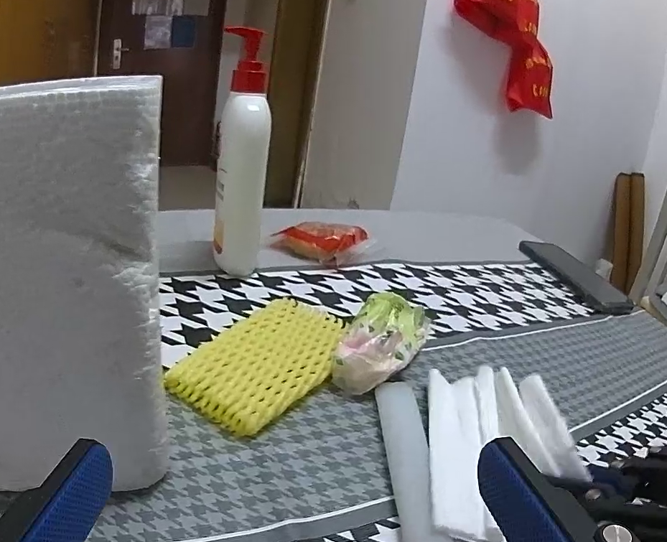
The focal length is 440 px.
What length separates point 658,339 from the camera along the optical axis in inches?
15.49

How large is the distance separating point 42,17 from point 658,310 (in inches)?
99.73

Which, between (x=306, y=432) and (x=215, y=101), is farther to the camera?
(x=215, y=101)

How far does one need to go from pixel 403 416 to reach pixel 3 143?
213mm

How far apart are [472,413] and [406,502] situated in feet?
0.239

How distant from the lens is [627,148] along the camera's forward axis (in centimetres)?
185.2

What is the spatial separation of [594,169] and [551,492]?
2.180 metres

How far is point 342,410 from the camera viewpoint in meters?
0.236

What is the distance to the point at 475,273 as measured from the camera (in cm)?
44.8

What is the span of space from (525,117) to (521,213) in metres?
0.411

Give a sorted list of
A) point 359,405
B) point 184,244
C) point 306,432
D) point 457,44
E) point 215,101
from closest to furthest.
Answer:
point 306,432 < point 359,405 < point 184,244 < point 457,44 < point 215,101

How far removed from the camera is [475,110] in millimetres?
1432

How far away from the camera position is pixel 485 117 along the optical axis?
1.461 m

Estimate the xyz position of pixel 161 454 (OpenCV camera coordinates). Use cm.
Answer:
(-6.9, 7.4, 15.9)

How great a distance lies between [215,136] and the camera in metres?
3.651

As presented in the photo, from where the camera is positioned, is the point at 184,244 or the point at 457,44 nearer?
the point at 184,244

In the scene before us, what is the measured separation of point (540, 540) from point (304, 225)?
1.235 ft

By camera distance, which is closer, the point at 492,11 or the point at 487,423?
the point at 487,423

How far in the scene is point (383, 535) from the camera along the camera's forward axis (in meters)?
0.166

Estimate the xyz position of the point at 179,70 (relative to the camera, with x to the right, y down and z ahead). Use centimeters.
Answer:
(-123.7, -170.7, 327.6)

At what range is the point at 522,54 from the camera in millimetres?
1335

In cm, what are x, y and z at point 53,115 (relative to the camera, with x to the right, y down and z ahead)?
(-7.0, -4.2, 9.2)

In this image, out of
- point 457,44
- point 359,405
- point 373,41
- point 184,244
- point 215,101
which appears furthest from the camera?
point 215,101
